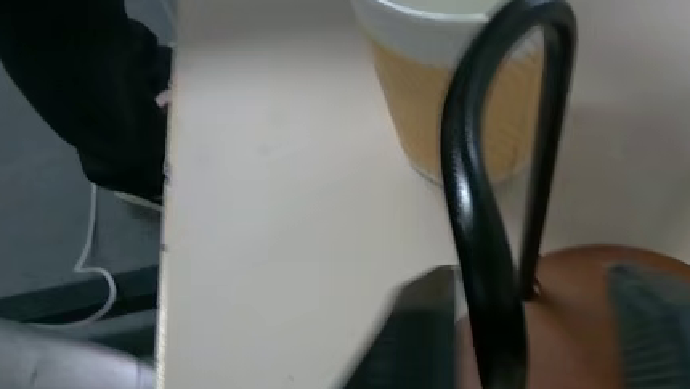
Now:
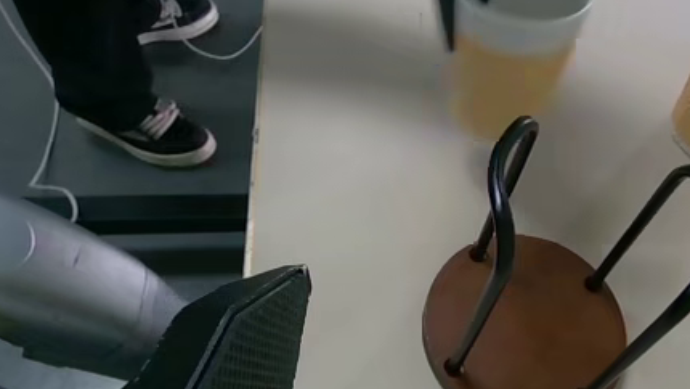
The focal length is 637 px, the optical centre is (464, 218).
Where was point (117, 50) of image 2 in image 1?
[132, 114]
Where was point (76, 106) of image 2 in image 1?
[105, 180]
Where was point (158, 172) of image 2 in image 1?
hidden
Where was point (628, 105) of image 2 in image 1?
out of view
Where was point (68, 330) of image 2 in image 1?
out of view
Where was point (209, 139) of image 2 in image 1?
hidden
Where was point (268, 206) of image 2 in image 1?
[193, 277]
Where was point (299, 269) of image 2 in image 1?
on the gripper
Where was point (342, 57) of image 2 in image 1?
[292, 37]
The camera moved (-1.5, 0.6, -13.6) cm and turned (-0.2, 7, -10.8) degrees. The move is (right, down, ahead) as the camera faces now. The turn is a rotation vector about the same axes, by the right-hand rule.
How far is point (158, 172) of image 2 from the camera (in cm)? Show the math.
Match in image 1: hidden, so can't triangulate
Depth by eye ≈ 120.2 cm
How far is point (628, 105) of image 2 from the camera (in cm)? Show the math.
Match in image 1: out of view, so can't triangulate
Depth by eye ≈ 43.6 cm
